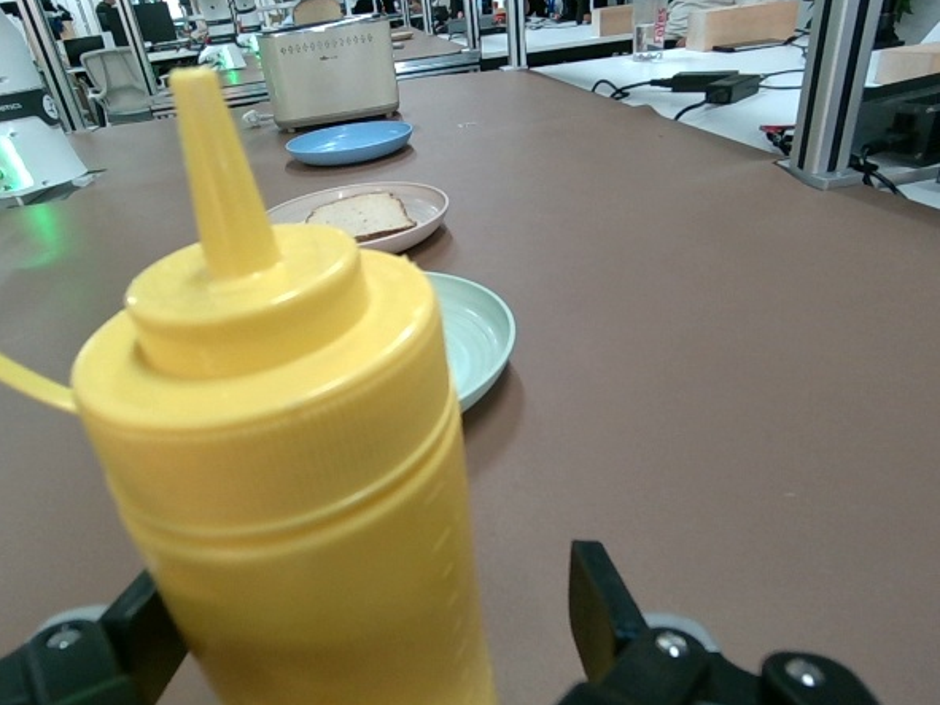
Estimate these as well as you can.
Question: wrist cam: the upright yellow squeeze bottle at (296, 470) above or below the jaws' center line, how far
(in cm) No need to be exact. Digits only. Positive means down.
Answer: -5

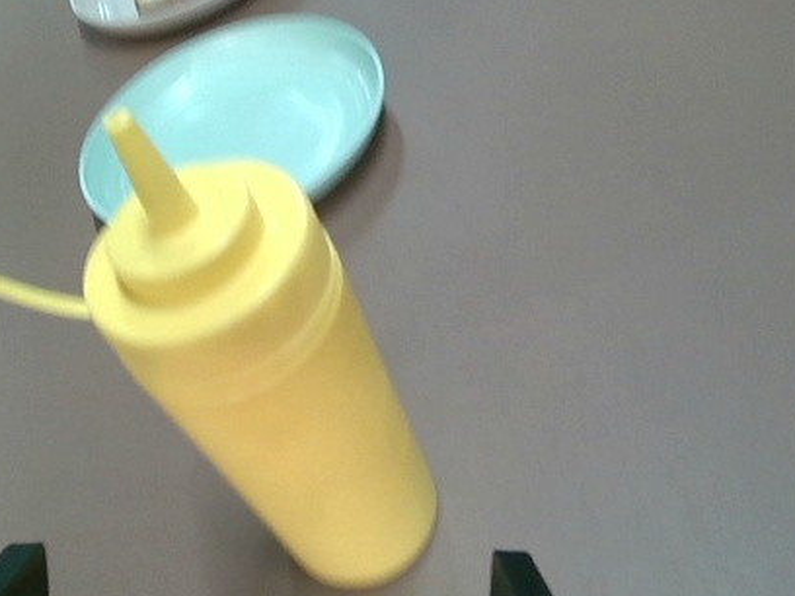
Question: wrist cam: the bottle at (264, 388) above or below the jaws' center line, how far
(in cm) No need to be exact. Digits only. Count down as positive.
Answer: -3

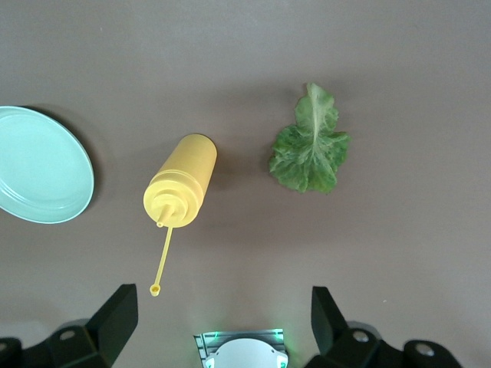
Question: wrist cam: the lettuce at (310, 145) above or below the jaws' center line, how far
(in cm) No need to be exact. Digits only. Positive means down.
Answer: -9

